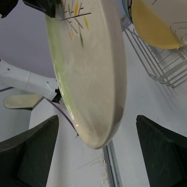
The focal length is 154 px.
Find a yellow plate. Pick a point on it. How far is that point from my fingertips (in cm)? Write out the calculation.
Where the fingertips would meet: pixel (96, 118), depth ≈ 14.9 cm
Yellow plate: pixel (153, 27), depth ≈ 39.2 cm
Forward = object depth − fingertip depth = 39.2 − 14.9 = 24.3 cm
Right of the fingertips ≈ 14.3 cm
Down from the fingertips ≈ -19.6 cm
Total distance = √(forward² + right² + down²) = √(24.3² + 14.3² + (-19.6)²) = 34.3 cm
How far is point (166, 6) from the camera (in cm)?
36.3
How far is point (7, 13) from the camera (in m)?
0.288
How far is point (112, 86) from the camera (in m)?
0.095
